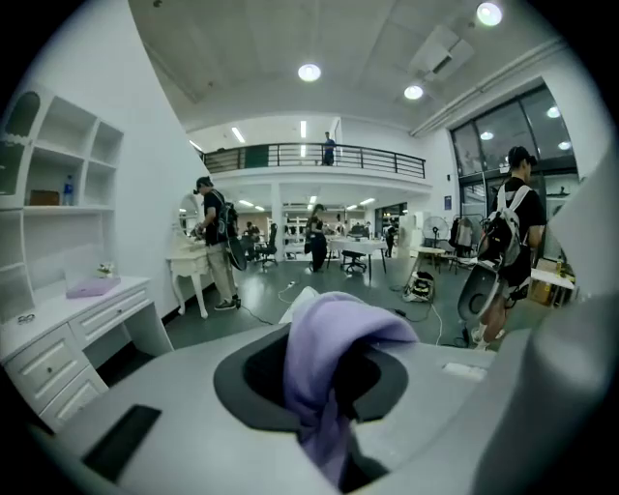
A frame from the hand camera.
what depth is the spot at x=348, y=177 at 401 centimeters
How far does the camera sit from the spot at x=239, y=140? 567 centimeters
Along the viewing direction, how far away is the spot at x=179, y=236? 153 centimeters
Has the spot at x=226, y=189 got more than 190 centimeters of space between it and the camera? True or false? true
Less than 900 centimeters between the lens and the spot at x=332, y=151? True or false? true
Report the depth value at the spot at x=379, y=281. 258 centimeters
How far off is the spot at x=208, y=314 from whoever took this picture? 154 centimeters
What's the distance between the spot at x=239, y=140 and the spot at x=348, y=177? 572 centimeters
